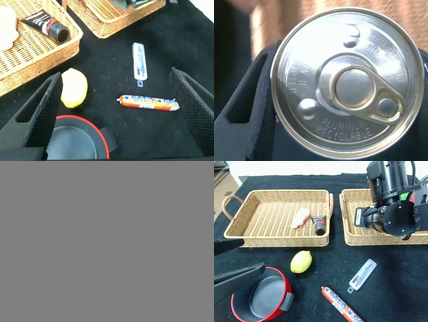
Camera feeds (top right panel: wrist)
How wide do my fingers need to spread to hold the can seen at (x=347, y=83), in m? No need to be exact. 0.07
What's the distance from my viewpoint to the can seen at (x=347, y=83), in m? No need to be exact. 0.10
